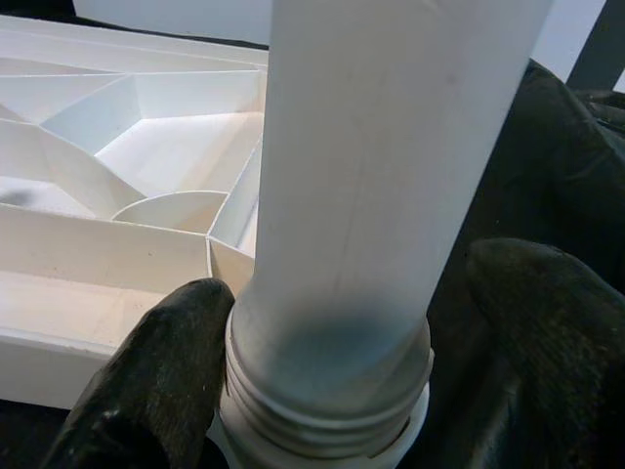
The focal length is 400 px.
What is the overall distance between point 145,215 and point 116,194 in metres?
0.04

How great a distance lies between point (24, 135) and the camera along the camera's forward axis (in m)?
0.23

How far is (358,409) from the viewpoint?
6.8 centimetres

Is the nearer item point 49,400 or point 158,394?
point 158,394

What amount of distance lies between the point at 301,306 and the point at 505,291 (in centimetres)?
4.4

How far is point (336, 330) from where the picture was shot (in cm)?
6.2

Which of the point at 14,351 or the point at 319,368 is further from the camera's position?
the point at 14,351

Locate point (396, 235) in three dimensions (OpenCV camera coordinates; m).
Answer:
(0.012, 0.001, 0.054)

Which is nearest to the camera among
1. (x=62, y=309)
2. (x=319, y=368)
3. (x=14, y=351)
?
(x=319, y=368)

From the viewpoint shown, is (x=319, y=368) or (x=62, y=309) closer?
(x=319, y=368)

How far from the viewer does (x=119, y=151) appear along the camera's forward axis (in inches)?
11.08

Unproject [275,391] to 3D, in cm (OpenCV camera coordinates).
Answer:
(-0.7, 2.9, 7.0)

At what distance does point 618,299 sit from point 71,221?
18.0 cm

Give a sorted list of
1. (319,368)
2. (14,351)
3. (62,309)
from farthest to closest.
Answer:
(62,309), (14,351), (319,368)

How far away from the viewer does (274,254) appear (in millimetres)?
62

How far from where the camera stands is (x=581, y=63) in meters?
0.48

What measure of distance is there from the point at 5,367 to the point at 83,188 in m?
0.13

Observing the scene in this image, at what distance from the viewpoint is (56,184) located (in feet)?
0.80

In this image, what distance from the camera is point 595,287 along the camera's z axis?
6.8 centimetres

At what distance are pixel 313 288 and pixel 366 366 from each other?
18mm

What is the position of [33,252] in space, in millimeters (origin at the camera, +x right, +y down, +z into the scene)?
(-127, 10, 177)

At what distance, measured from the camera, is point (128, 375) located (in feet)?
0.20

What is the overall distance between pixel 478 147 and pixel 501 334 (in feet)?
0.15
